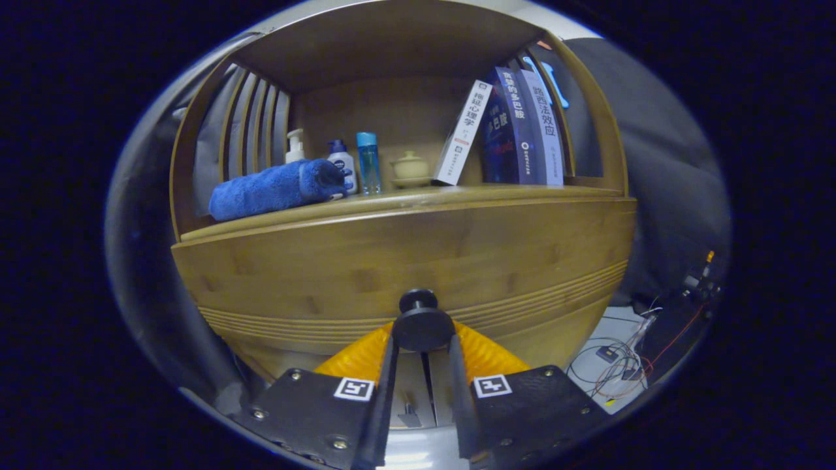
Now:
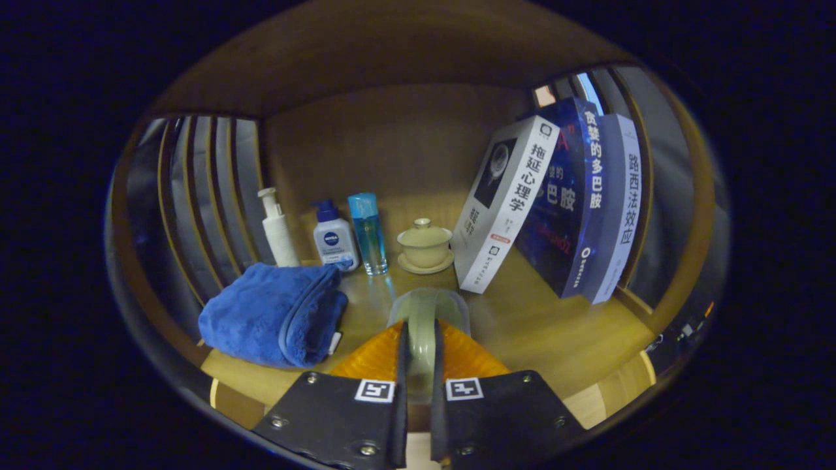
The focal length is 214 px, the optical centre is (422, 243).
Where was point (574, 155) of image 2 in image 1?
[500, 95]
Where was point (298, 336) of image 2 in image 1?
[317, 163]
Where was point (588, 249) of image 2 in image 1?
[525, 143]
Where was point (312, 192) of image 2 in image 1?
[325, 145]
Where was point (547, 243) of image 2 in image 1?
[502, 156]
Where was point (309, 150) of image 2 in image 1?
[327, 116]
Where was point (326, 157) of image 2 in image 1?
[339, 121]
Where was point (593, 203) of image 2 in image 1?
[518, 115]
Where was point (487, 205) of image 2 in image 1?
[452, 133]
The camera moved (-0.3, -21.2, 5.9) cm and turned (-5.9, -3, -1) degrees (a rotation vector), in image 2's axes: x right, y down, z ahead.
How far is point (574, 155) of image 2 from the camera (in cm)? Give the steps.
Match in image 1: (500, 95)
Lens distortion: too large to triangulate
Depth ≈ 16.1 cm
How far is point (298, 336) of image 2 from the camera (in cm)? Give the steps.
Match in image 1: (317, 163)
Lens distortion: too large to triangulate
Depth ≈ 13.8 cm
